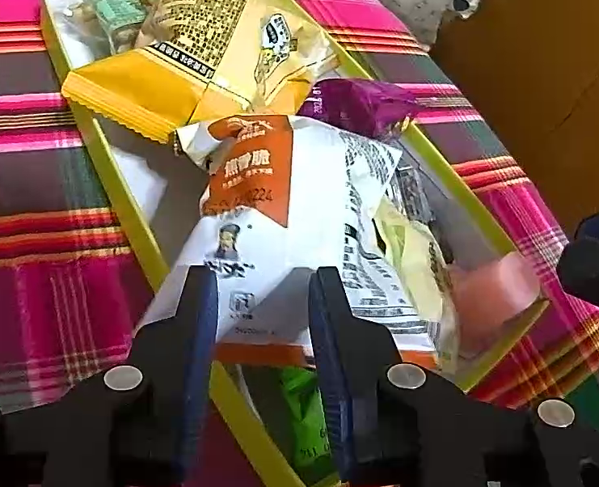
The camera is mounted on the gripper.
What distance separates the surface at (238, 400) from the camera? No need to be exact. 15 centimetres
The surface at (316, 438) further away than the surface at (559, 82)? True or false? False
What depth would a depth sensor at the camera report for the surface at (353, 71)? No need to be exact. 27 centimetres
